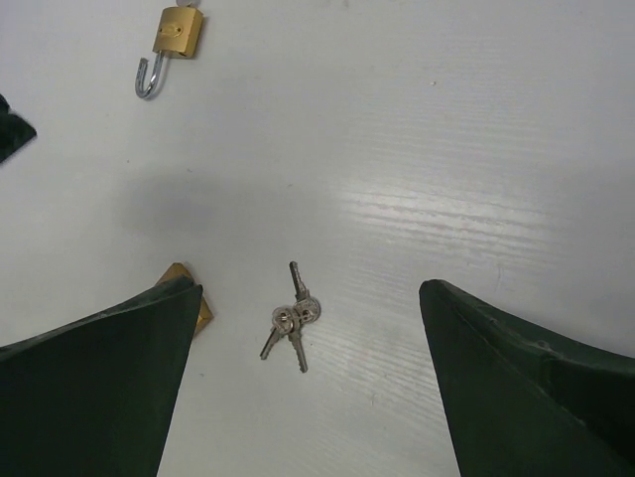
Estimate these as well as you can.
**In a left-right mirrored copy of this photo, which side shows the padlock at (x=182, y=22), right or left?
[A] left
[B] right**
[B]

**Would the key at (x=283, y=315) have to shift left in the image to move horizontally toward the silver hook?
[A] yes
[B] no**
[A]

**If you rotated the image a half turn, which side of the padlock would the key at (x=283, y=315) be on, right or left?
[A] left
[B] right**
[A]

**Turn this photo upside down. Is the silver hook then to the left or right of the gripper?
[A] left
[B] right**
[B]

**If a waterline drawn on the image rose steadily from its bottom edge, which of the key at (x=283, y=315) or the padlock would it reach last?
[A] the padlock
[B] the key**
[A]

